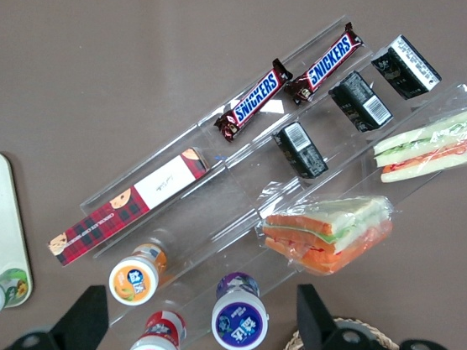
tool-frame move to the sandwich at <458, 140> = 24.0 cm to the right, 6.8 cm up and 17.5 cm forward
